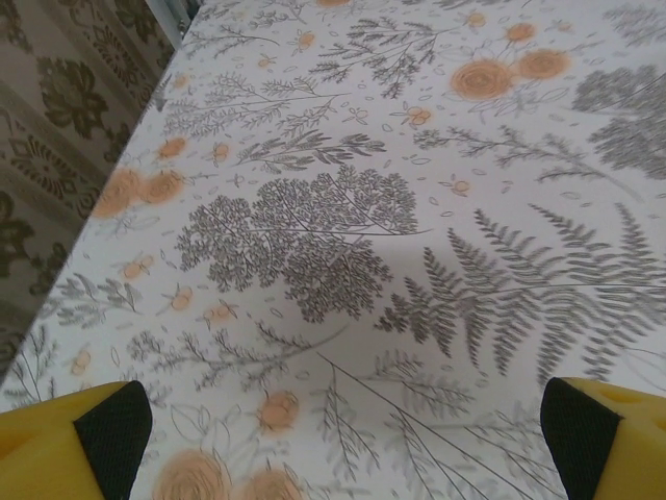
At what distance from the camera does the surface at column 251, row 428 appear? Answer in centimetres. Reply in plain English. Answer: Close to 20.0 centimeters.
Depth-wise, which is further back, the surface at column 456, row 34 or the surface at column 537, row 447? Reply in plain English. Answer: The farther one is the surface at column 456, row 34.
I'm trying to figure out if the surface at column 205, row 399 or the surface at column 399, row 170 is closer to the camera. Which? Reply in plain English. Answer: Closer: the surface at column 205, row 399
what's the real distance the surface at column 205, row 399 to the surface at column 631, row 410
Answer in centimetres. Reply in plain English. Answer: Just about 19.3 centimeters.
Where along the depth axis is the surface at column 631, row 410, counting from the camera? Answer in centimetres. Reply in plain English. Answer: About 7.1 centimeters.
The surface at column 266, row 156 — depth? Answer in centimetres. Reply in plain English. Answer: It's 29.0 centimeters away.
